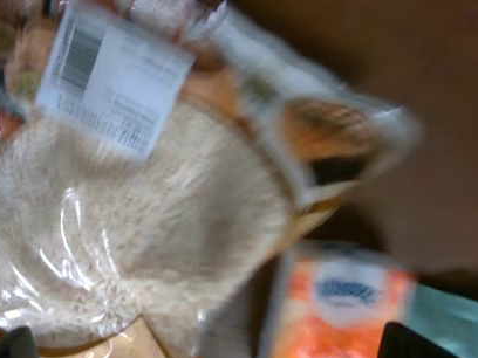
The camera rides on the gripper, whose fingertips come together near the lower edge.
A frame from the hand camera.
Seen from the gripper's frame, the fingertips reach the printed white label seen at (117, 70) by moving thirty-two millimetres left, fifty-eight millimetres up and seventy-three millimetres forward.
The in-plane displacement between the gripper axis and the barcode seen at (86, 42) amounts to forty-three millimetres left and sixty-seven millimetres up.
For the fingertips to be even with the barcode seen at (86, 42), the arm must advance seventy-six millimetres.
